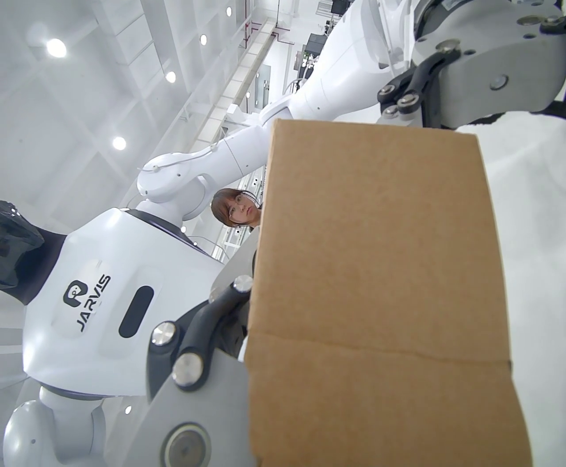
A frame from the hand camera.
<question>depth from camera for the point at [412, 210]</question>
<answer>Maybe 2.6 inches.</answer>
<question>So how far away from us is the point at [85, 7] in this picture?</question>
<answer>Somewhere near 114.9 inches.</answer>
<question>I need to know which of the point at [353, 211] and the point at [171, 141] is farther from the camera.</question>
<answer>The point at [171, 141] is more distant.</answer>
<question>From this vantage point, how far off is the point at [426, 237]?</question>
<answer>Depth: 2.5 inches.</answer>
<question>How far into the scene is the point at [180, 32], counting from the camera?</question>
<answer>Looks like 158.0 inches.</answer>
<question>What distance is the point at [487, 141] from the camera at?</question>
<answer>About 11.0 inches from the camera.</answer>
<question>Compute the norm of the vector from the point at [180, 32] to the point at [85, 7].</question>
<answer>The distance is about 63.8 inches.</answer>
